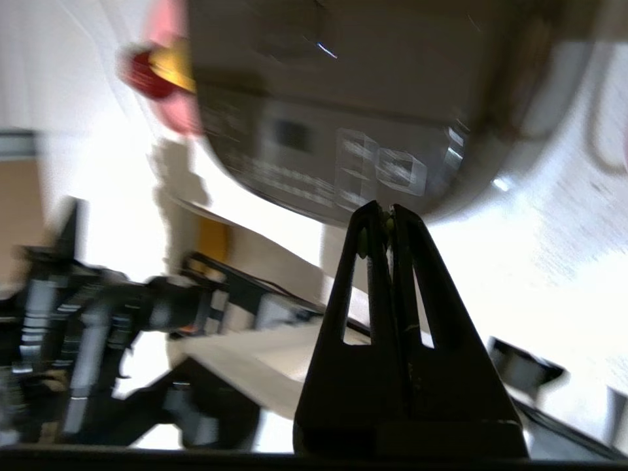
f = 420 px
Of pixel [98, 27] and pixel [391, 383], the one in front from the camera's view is pixel [391, 383].
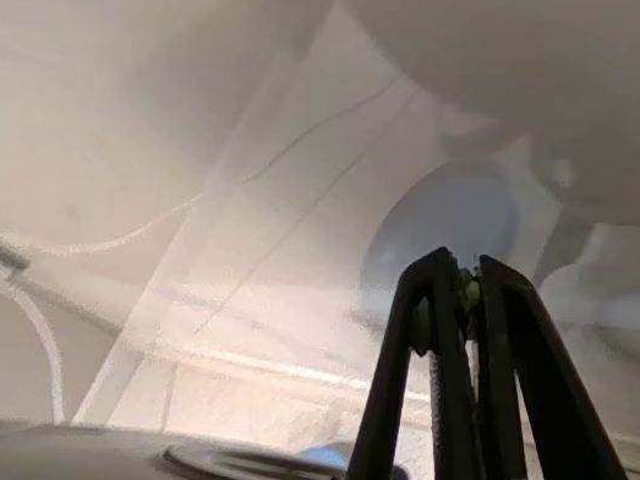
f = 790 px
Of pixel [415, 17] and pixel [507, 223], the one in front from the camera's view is pixel [415, 17].
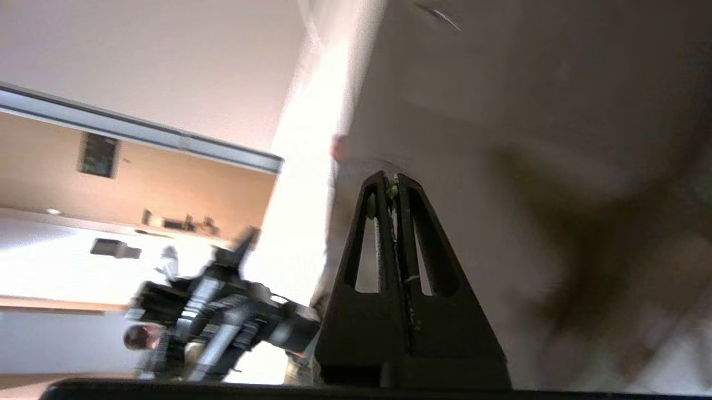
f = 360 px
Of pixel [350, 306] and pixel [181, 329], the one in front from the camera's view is pixel [350, 306].
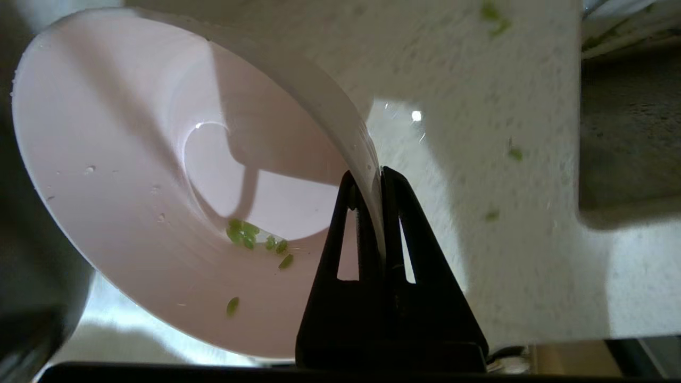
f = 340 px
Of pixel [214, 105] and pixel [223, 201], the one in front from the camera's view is pixel [214, 105].
